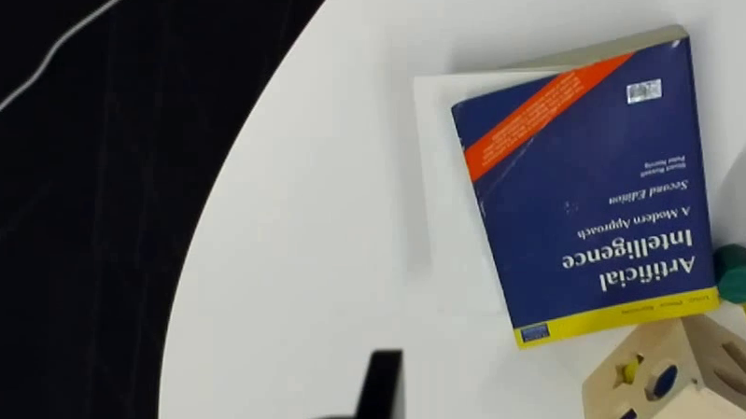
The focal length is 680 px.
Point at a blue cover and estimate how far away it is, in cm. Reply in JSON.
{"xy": [590, 197], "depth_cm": 56.7}
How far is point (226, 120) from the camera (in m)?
1.589
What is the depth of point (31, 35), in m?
1.560
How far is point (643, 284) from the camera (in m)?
0.609
